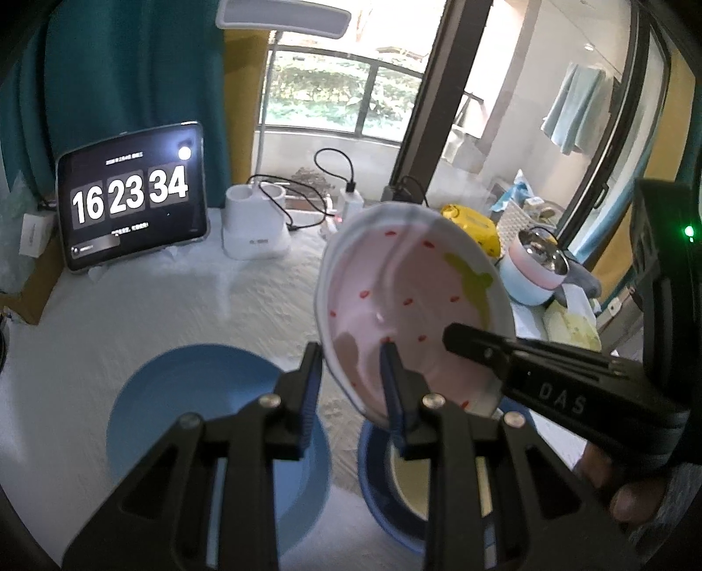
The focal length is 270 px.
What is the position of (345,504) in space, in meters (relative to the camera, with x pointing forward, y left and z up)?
(0.177, 0.003, -0.192)

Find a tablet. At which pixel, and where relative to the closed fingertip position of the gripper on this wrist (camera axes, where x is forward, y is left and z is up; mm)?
(132, 198), offset (137, 299, 153)

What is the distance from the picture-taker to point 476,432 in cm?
6.7

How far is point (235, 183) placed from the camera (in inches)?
15.26

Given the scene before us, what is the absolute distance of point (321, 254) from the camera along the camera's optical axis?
0.402 metres

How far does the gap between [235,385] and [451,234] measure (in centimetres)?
21.4

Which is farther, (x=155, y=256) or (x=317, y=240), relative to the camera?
(x=317, y=240)

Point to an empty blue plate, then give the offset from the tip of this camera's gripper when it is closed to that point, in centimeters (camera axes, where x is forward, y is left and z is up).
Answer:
[198,395], offset (7.2, 13.8, -6.8)

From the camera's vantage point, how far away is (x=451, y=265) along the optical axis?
16.0cm

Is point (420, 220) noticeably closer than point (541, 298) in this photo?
Yes

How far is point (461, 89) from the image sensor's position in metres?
0.400

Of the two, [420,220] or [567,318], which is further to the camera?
[567,318]

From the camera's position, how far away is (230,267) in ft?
1.117

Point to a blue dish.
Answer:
(373, 483)

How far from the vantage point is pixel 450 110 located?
1.430ft

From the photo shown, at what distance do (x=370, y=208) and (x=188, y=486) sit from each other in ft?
0.446

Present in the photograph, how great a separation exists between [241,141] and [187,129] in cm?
8.6

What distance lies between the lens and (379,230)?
0.144 meters

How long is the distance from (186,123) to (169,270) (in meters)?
0.211

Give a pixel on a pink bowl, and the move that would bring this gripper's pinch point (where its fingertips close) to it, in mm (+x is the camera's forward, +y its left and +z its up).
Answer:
(417, 299), offset (40, -45, 25)

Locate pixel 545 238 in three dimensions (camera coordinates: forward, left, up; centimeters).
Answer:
(44.0, -40.5, 9.4)
